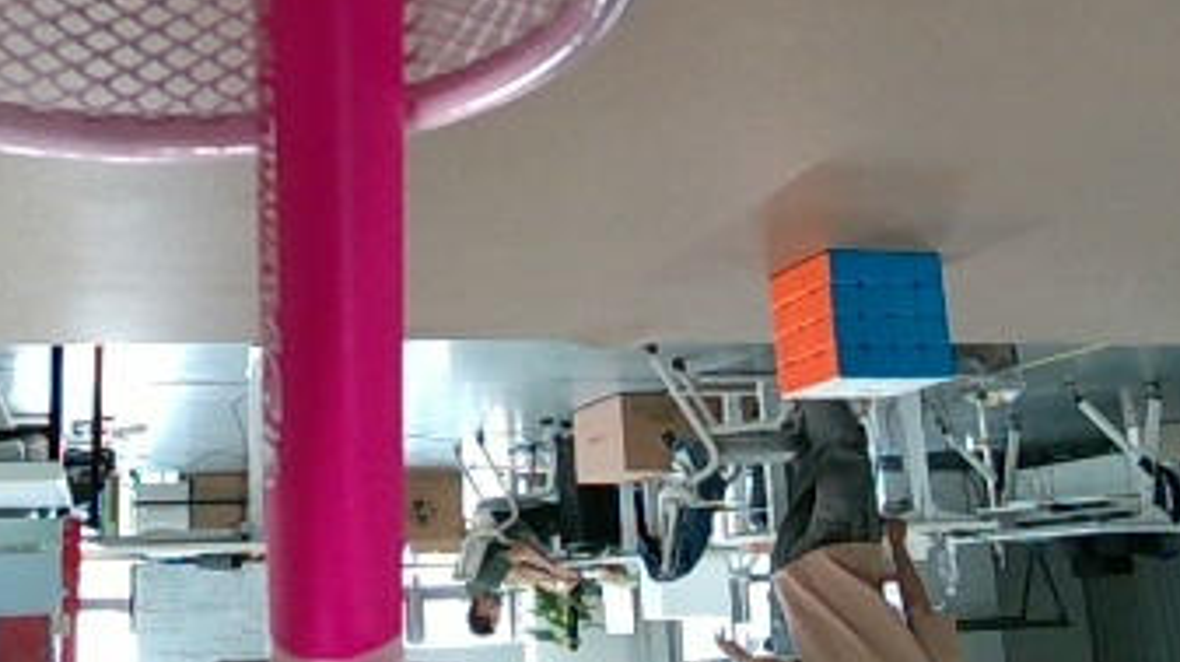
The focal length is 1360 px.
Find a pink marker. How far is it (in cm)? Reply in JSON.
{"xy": [330, 253], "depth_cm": 11.6}
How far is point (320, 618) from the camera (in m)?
0.127
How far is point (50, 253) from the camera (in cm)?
56.6
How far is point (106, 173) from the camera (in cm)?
46.1
